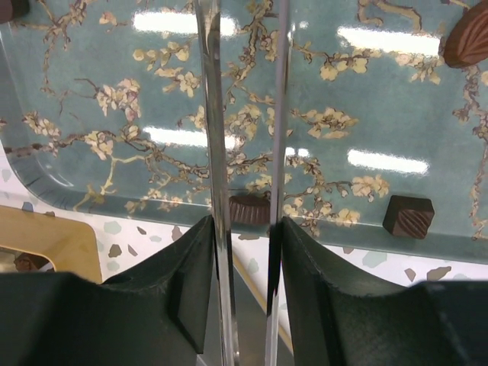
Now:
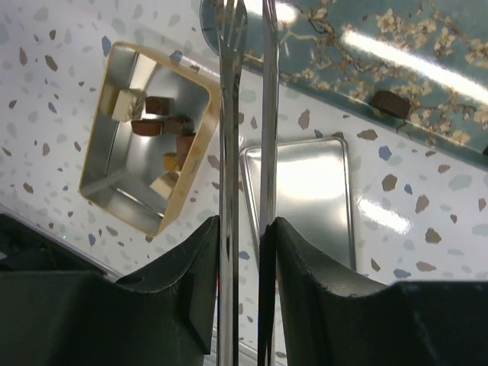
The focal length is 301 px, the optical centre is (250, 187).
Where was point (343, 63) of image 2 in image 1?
[183, 174]
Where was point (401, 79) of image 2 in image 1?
[251, 174]
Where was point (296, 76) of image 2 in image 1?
[144, 200]
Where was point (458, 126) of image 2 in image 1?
[340, 205]
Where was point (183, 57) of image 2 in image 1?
[34, 207]
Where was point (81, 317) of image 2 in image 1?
on the gripper
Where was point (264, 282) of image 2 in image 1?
moved
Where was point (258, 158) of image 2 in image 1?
hidden
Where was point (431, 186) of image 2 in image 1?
hidden
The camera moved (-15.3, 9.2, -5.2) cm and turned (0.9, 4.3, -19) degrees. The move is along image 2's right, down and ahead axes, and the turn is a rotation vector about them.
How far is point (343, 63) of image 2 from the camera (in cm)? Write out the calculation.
In image 1: (183, 174)
Lens distortion: small
With the camera's turn undone = (183, 174) rotated by (-0.9, -4.3, 19) degrees = (167, 153)
Disparity in x = 167 - 343 = -176 px
Pixels from centre = 167 - 250 = -83 px
Depth = (focal length · move right - pixels from centre · move ahead) / disparity = (301 · (-15.3) - (-83) · (-5.2)) / (-176) = (-4605.3 - 431.6) / (-176) = -5036.9 / (-176) = 28.6 cm
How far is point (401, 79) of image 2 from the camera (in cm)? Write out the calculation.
In image 1: (251, 174)
Lens distortion: small
With the camera's turn undone = (251, 174) rotated by (-0.9, -4.3, 19) degrees = (232, 176)
Disparity in x = 232 - 401 = -169 px
Pixels from centre = 232 - 250 = -18 px
Depth = (focal length · move right - pixels from centre · move ahead) / disparity = (301 · (-15.3) - (-18) · (-5.2)) / (-169) = (-4605.3 - 93.6) / (-169) = -4698.9 / (-169) = 27.8 cm
